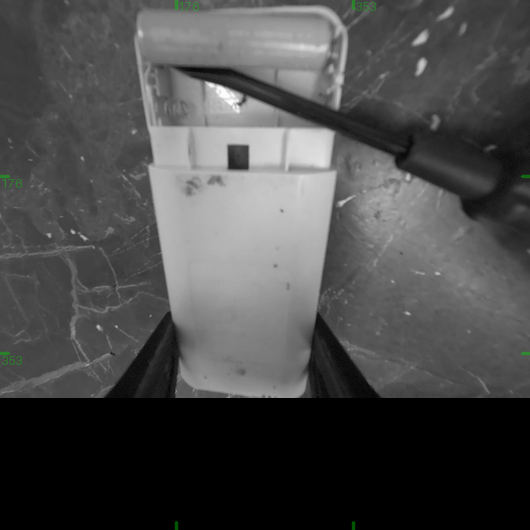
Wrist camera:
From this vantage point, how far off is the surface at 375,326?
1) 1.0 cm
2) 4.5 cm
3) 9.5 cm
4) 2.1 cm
3
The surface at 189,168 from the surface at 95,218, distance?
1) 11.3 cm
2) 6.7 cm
2
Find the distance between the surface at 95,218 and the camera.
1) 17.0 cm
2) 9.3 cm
2
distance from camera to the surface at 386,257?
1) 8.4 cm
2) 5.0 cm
1
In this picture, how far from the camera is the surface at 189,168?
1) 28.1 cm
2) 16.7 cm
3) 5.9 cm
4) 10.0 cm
3
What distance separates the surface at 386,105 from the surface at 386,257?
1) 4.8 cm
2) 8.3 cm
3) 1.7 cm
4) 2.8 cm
1
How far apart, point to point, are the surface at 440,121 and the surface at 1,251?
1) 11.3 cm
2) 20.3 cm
2
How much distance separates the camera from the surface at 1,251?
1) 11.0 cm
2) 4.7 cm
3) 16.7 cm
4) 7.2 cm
1
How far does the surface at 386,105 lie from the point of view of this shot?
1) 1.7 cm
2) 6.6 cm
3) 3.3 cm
2
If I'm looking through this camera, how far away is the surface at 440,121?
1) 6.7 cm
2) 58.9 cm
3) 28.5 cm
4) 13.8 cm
1
